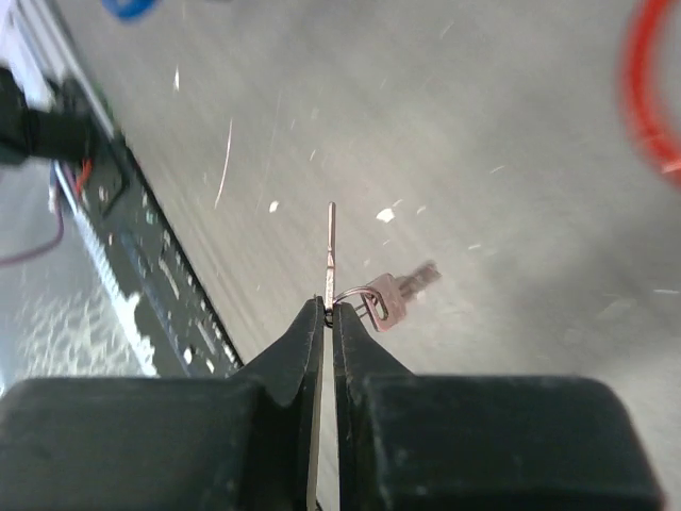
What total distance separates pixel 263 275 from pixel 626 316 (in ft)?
0.870

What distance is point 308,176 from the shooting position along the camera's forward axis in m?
0.341

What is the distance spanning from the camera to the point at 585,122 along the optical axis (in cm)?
23.7

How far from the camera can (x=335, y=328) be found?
0.405 ft

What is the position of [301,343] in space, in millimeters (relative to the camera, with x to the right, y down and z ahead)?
(-8, 20, 102)

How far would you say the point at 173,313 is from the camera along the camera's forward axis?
434 mm

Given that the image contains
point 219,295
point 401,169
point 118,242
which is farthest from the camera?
point 118,242

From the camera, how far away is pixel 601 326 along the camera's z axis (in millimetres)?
235

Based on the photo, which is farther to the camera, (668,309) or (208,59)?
(208,59)

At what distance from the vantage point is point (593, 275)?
0.775 ft

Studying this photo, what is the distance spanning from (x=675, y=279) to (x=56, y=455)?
0.272m

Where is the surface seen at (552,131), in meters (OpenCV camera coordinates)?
(0.129, -0.076, 0.246)

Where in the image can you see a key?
[331, 240]

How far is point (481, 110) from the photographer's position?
26.7 cm

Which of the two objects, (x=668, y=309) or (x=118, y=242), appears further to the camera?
(x=118, y=242)

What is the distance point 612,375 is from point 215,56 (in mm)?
409

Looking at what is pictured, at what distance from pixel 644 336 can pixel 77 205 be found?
1.965 feet

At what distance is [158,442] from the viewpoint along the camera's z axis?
0.102 feet
